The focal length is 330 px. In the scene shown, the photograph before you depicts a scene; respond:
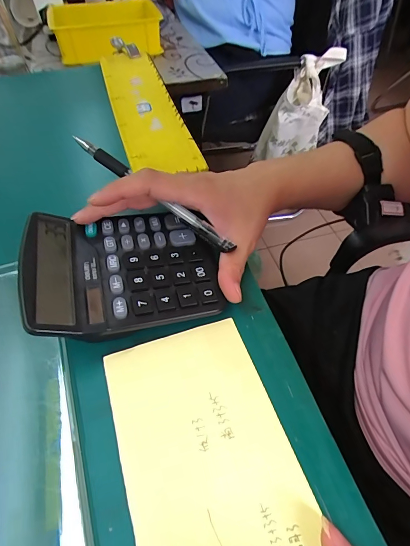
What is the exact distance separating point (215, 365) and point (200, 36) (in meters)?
0.94

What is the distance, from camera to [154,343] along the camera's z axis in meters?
0.25

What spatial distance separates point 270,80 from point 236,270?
0.92 meters

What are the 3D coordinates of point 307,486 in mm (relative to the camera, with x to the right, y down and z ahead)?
(60, 125, 196)

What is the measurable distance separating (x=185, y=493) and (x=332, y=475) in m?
0.09

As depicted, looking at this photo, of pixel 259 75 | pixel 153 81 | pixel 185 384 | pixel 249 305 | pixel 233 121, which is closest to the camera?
pixel 185 384

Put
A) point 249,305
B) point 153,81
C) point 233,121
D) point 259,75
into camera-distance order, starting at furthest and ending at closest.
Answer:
point 233,121
point 259,75
point 153,81
point 249,305

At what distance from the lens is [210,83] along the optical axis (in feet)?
2.37

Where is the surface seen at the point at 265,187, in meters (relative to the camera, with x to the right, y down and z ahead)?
(0.055, -0.078, 0.304)

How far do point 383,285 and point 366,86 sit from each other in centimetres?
86.7

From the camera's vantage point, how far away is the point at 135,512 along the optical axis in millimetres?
188

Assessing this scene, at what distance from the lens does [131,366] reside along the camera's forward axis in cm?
24.2

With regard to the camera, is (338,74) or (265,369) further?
(338,74)

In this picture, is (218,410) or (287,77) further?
(287,77)

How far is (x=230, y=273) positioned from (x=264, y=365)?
0.07 m

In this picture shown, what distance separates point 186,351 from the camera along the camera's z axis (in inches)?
9.85

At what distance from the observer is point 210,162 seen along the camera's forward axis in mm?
1637

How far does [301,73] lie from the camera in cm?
94.6

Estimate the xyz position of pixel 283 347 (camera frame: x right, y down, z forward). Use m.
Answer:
(0.060, 0.056, 0.254)

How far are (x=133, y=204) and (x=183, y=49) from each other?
2.316ft

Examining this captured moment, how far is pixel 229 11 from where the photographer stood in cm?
90.6

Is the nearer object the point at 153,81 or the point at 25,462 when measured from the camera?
the point at 25,462

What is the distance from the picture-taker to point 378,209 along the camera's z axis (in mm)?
343
